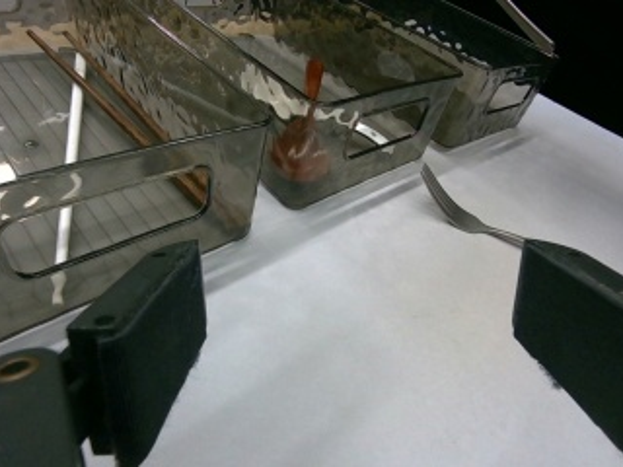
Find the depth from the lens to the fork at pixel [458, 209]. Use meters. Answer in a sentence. The fork at pixel [458, 209] is at a depth of 0.301 m.
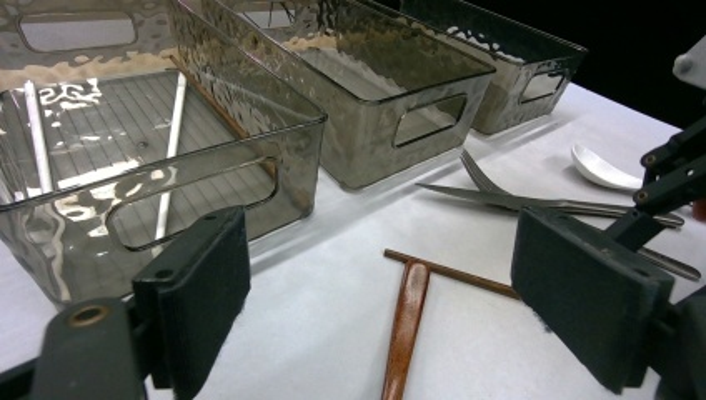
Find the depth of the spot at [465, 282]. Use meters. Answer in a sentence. The spot at [465, 282] is at a depth of 0.228 m.
